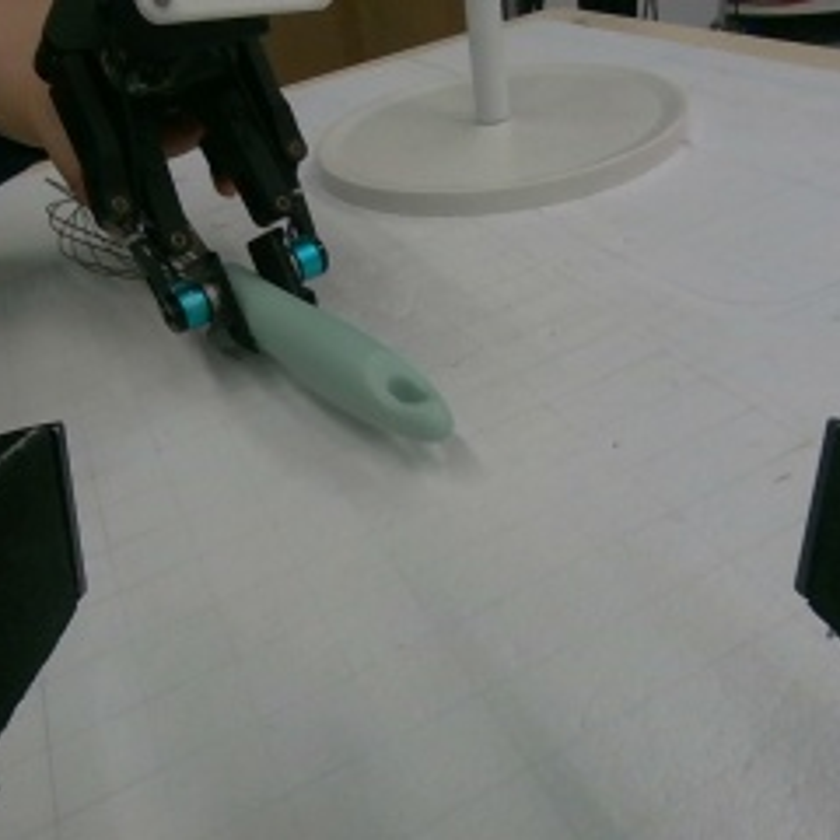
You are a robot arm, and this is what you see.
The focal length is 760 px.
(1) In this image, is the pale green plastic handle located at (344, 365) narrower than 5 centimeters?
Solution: yes
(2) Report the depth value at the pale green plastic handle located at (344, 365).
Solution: The depth is 24 centimeters.
